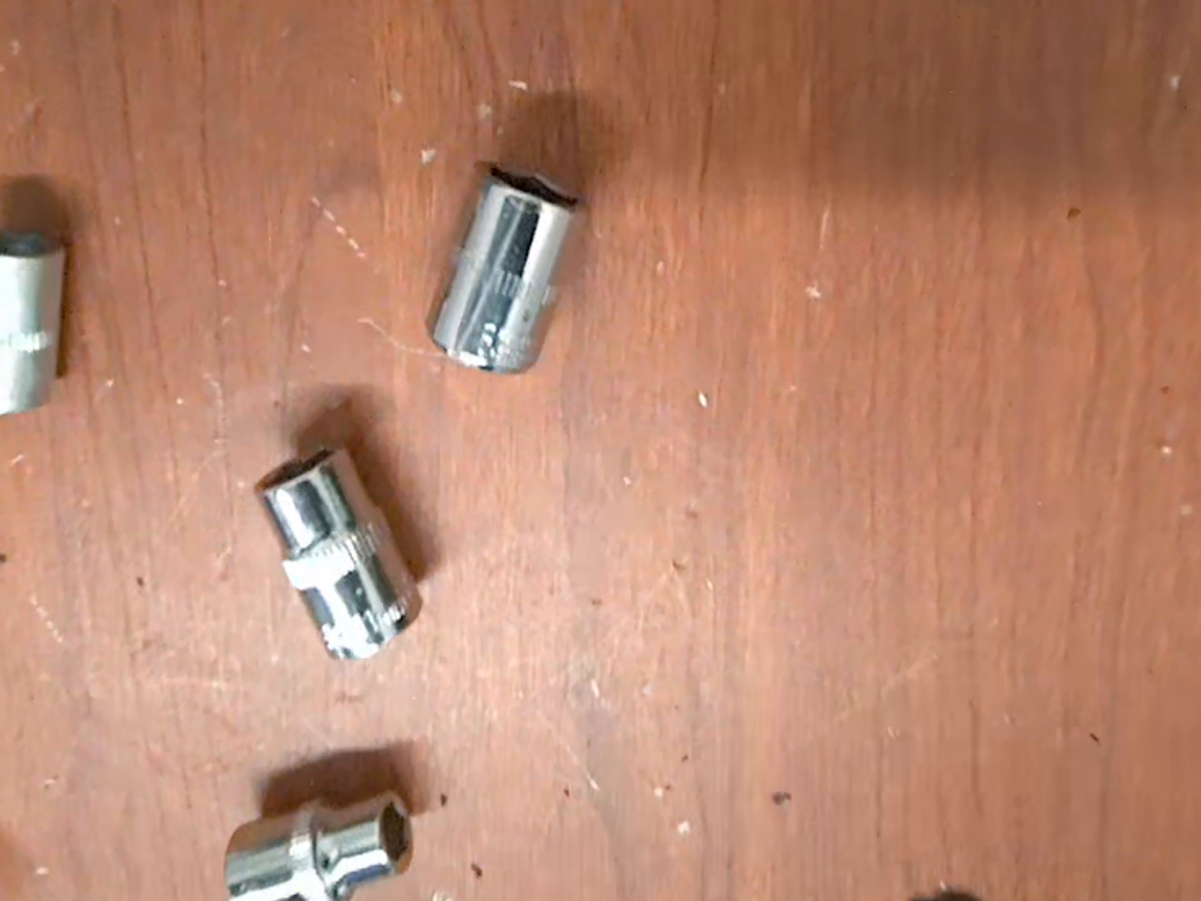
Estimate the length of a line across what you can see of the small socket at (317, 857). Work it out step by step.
Physical size ≈ 3.2 cm
Opposite edges: (225, 871), (409, 845)
Size in the image = √((409 - 225)² + (871 - 845)²) = 186 px
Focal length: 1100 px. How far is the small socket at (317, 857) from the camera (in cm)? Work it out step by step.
Distance from the camera = focal length · physical size / size in the image = 1100 · 3.2 / 186 = 18.9 cm
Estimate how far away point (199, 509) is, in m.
0.19
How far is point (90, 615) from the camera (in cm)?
19.2
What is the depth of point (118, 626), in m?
0.19
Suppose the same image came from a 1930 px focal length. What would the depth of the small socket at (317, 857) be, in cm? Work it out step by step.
Distance from the camera = focal length · physical size / size in the image = 1930 · 3.2 / 186 = 33.2 cm
